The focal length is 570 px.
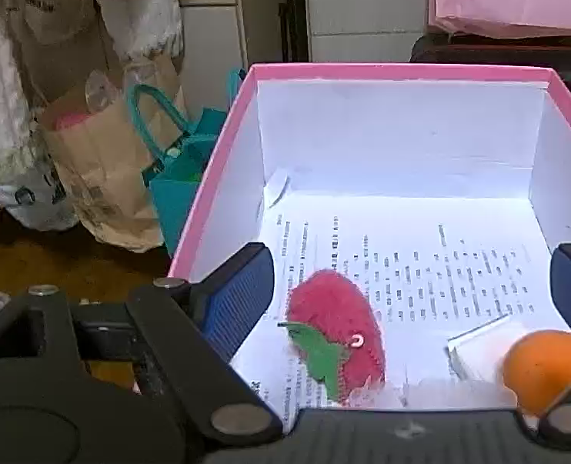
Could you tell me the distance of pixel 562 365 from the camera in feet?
0.753

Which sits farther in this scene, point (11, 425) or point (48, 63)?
point (48, 63)

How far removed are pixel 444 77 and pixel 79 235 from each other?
4.135ft

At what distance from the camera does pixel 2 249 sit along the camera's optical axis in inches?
55.93

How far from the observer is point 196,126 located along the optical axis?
1.158 m

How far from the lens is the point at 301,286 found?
0.942ft

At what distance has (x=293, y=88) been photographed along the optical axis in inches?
14.49

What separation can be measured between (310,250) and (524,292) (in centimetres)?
14.1

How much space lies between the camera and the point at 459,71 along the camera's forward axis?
0.348m

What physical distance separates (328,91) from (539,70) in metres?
0.141

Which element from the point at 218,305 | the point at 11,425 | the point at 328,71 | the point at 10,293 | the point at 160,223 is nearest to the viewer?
the point at 11,425

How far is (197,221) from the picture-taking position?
0.258 meters

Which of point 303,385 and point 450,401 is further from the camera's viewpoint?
point 303,385

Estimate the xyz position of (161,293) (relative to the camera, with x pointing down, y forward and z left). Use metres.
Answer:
(0.012, 0.110, 0.024)

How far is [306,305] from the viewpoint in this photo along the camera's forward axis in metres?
0.280

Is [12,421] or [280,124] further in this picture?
[280,124]

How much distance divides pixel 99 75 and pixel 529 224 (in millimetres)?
968

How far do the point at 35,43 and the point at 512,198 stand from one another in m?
1.254

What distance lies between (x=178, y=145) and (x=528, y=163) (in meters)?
0.851

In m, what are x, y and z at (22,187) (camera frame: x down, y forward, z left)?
(-0.071, 1.155, 0.574)

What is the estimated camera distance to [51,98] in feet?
4.433

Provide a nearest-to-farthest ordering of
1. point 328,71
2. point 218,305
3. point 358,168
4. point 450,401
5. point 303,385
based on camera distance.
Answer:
point 218,305 → point 450,401 → point 303,385 → point 328,71 → point 358,168

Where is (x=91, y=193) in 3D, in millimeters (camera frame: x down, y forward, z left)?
(-62, 1093, 385)
